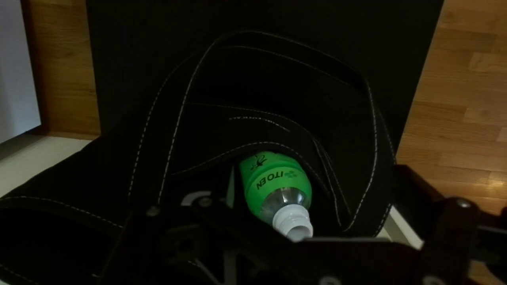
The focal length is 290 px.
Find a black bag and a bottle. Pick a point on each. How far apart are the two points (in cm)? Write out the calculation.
Black bag: pixel (259, 95), depth ≈ 49.3 cm
Bottle: pixel (277, 185), depth ≈ 25.2 cm
Offset in the image plane ≈ 11.9 cm
Depth offset = 49.3 - 25.2 = 24.1 cm
Distance = sqrt(offset in the image plane^2 + depth offset^2) = sqrt(11.9^2 + 24.1^2) = 26.9 cm
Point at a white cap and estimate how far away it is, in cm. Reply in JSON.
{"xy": [291, 220], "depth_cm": 22.7}
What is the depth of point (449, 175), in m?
1.050
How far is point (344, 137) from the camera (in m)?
0.514
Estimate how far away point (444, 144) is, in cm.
100.5
